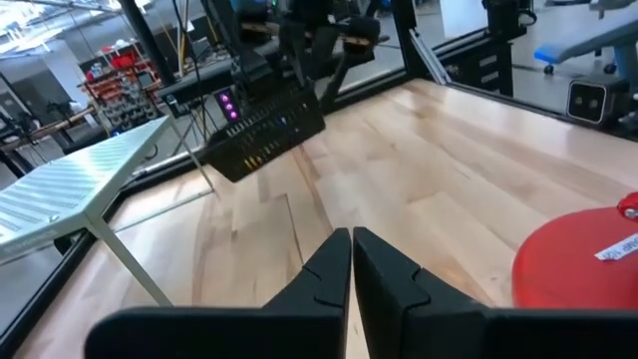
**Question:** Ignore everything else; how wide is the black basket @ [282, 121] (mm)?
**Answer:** 70 millimeters

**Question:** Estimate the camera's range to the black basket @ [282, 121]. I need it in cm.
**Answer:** 42.6 centimeters

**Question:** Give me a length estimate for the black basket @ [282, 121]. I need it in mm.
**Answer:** 162 millimeters

